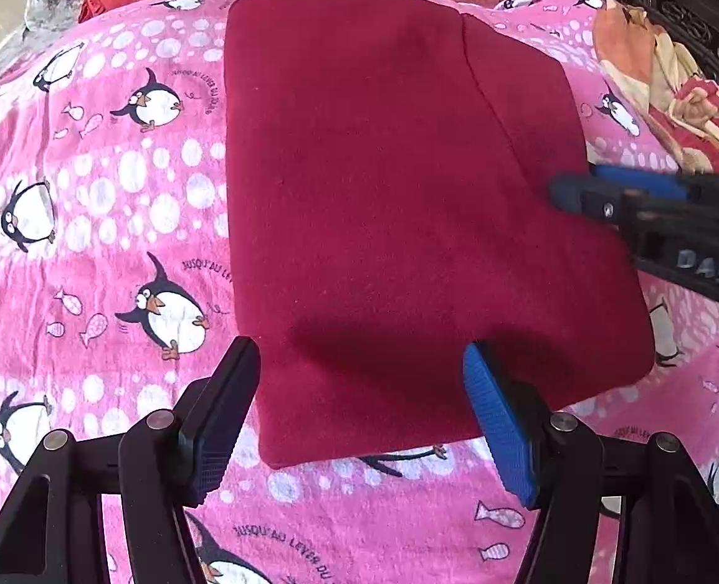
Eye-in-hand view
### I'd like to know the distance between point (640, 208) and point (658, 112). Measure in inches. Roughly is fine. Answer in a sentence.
The segment joining point (640, 208) and point (658, 112) has a length of 17 in.

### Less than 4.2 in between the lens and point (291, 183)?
No.

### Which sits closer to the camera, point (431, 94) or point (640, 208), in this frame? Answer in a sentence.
Of point (431, 94) and point (640, 208), the shallower in depth is point (640, 208).

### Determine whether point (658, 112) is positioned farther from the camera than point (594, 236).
Yes.

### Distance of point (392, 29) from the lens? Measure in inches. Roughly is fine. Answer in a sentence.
Point (392, 29) sits 6 in from the camera.

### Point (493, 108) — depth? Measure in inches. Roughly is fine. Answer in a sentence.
The photo places point (493, 108) at a depth of 6 in.

